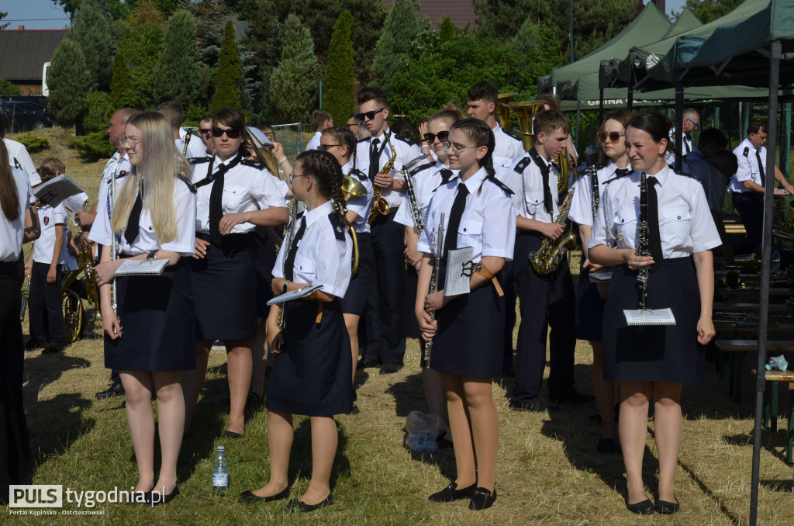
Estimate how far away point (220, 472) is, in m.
5.074
